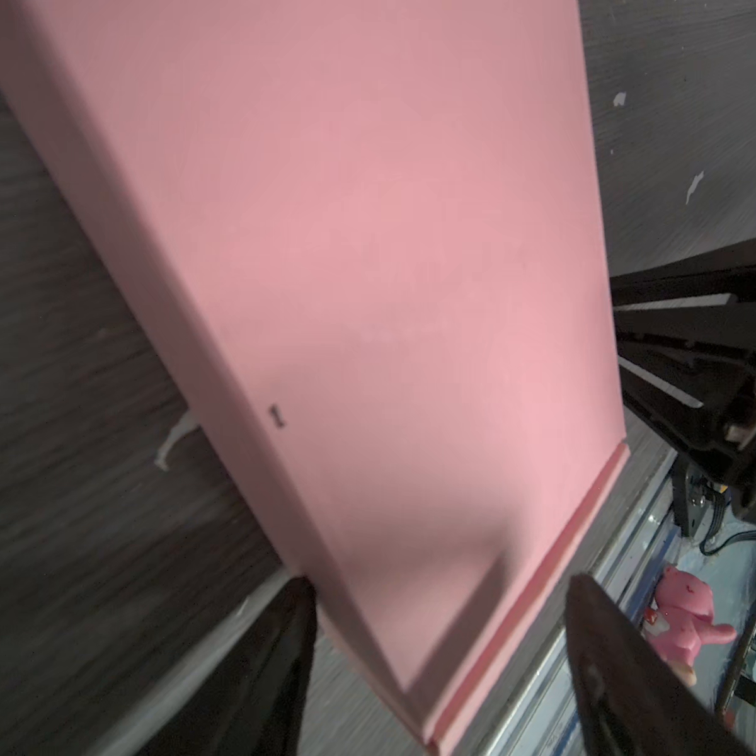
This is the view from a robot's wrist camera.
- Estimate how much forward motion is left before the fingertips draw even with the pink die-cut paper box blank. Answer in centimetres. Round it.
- 1cm
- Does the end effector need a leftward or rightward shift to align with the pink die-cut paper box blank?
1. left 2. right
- 1.
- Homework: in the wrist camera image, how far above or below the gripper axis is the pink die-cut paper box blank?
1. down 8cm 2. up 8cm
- 2.
